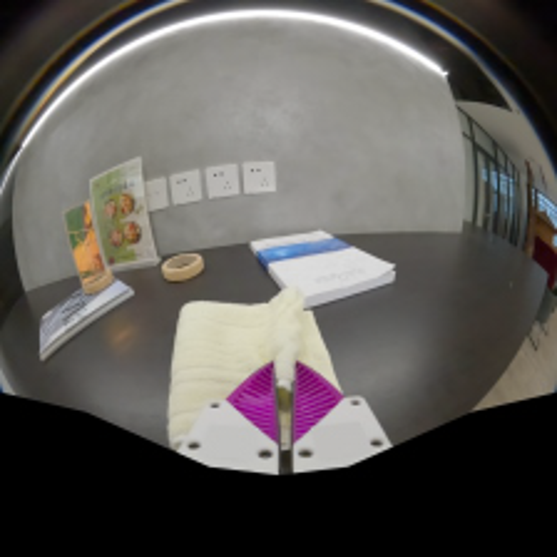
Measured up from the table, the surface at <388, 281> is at 0.0 centimeters.
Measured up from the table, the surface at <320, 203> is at 10.3 centimeters.
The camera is 19.5 centimeters above the table.
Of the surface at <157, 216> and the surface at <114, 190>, the surface at <157, 216> is lower.
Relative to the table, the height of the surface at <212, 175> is 21.4 centimeters.
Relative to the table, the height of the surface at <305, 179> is 17.7 centimeters.
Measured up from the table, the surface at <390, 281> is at 0.0 centimeters.
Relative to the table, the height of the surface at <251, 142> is 29.5 centimeters.
